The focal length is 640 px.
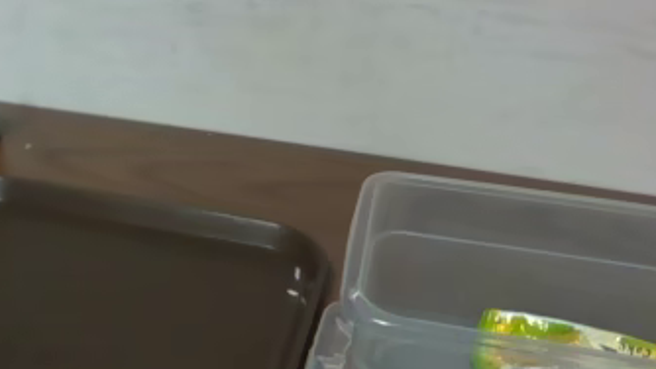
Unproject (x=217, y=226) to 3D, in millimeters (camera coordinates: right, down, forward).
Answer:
(-82, 31, 463)

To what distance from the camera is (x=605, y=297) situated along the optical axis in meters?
0.354

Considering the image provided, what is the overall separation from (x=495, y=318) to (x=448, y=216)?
64mm

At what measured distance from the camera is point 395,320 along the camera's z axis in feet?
1.223

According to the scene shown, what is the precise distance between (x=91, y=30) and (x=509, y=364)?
50.4cm

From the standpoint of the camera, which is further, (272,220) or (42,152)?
(42,152)

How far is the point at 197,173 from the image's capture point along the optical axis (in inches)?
21.85

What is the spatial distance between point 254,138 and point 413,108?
0.158 metres

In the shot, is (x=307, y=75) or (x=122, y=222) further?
(x=307, y=75)

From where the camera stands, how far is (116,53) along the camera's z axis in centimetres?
63.1

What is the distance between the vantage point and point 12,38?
64.1 centimetres

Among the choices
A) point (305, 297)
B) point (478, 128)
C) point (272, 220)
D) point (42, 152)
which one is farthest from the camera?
point (478, 128)

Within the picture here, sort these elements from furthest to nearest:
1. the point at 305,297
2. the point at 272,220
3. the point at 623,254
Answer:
the point at 272,220, the point at 305,297, the point at 623,254

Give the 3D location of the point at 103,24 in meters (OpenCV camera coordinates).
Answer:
(-0.220, -0.155, 0.621)

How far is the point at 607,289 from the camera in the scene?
0.353 metres

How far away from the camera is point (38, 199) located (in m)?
0.476

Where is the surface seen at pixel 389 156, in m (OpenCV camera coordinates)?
(0.059, -0.027, 0.630)

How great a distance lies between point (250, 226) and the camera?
460 millimetres

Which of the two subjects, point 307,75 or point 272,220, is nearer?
point 272,220

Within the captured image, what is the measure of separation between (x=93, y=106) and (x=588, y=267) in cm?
50.9

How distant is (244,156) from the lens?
0.599m

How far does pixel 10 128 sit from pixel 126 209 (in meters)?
0.219

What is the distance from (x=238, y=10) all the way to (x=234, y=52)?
0.125ft
